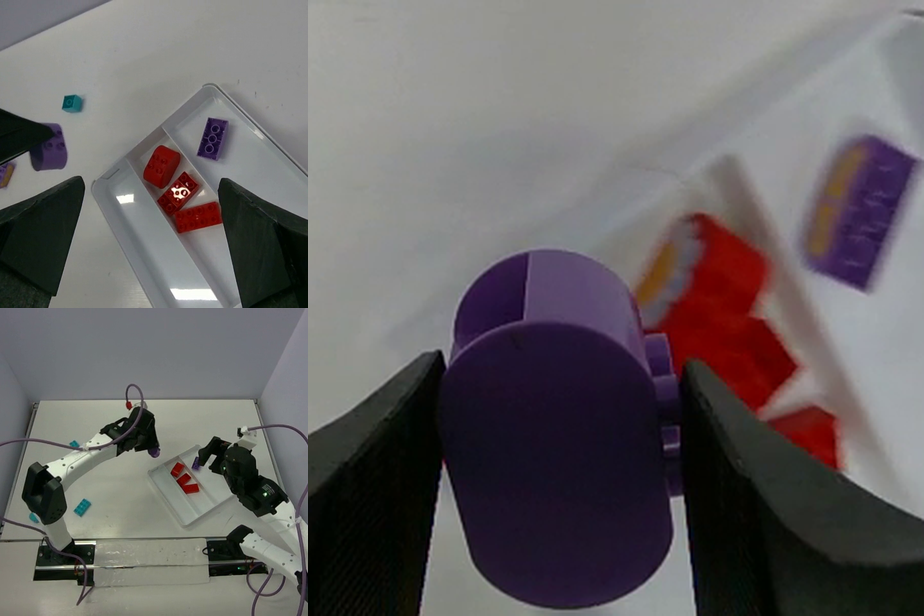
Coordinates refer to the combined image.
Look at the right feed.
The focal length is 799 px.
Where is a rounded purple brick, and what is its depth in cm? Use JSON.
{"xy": [552, 493], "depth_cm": 13.6}
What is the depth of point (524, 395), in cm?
13.1
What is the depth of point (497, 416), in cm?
13.2
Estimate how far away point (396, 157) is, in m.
0.288
